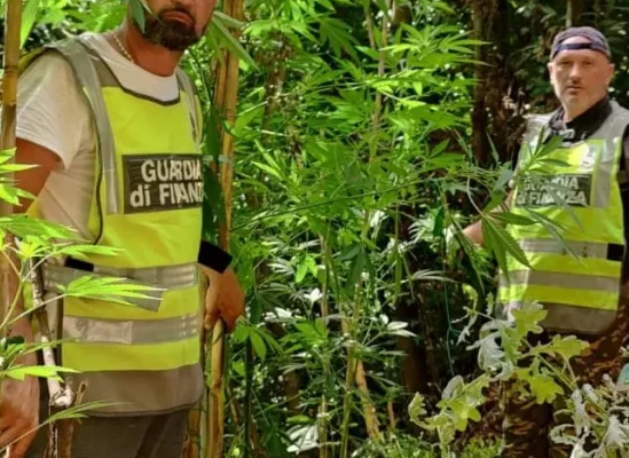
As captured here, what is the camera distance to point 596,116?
336 cm

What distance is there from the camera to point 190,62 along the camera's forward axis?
226cm

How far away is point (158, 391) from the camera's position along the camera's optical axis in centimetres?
198

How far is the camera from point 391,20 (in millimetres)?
3412

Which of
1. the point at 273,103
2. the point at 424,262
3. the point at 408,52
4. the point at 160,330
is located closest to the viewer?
the point at 160,330

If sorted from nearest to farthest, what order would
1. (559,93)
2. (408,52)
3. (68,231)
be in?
(68,231) → (408,52) → (559,93)

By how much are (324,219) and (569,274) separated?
1.37 m

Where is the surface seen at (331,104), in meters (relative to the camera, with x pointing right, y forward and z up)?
(0.05, 2.67, 0.33)

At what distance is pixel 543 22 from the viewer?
592 centimetres

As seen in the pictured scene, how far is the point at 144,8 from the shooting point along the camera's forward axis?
5.43 feet

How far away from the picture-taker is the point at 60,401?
3.32ft

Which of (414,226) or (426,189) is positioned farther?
(414,226)

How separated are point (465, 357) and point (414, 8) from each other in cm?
202

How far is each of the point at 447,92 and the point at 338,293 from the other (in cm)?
95

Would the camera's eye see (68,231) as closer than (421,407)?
Yes

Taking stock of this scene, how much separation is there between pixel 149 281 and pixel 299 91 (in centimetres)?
68

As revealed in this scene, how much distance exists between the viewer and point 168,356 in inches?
77.7

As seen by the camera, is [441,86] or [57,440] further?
[441,86]

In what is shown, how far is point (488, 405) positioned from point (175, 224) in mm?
2812

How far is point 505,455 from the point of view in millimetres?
3456

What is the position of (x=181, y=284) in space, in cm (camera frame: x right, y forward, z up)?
(-26, 197, -11)

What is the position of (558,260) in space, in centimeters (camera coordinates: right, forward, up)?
(81, 328, -10)

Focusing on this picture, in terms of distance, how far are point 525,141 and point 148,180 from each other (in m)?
1.48
